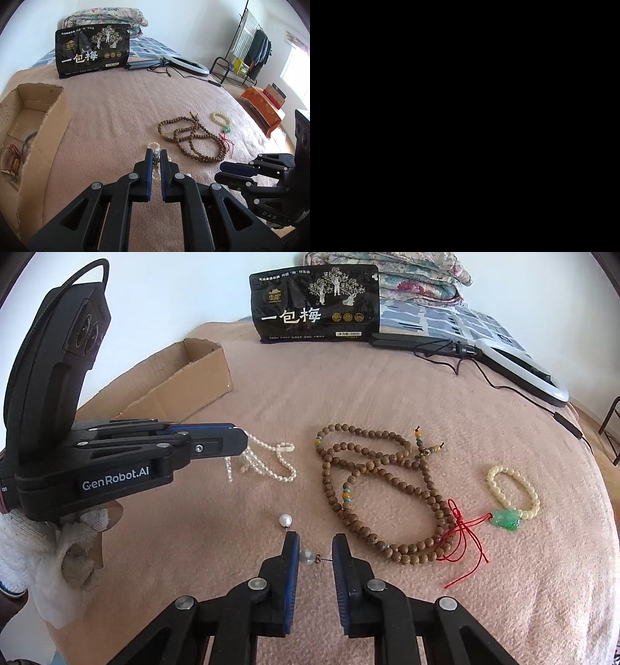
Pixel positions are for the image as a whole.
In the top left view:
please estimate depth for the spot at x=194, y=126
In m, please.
0.23 m
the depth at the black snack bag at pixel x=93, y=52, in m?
0.27 m
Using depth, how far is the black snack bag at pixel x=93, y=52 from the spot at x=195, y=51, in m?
1.87 m
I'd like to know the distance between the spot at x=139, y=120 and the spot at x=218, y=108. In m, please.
0.26 m
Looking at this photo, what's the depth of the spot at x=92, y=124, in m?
0.18 m
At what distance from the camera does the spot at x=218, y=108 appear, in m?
0.33 m
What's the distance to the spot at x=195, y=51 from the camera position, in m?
1.65 m
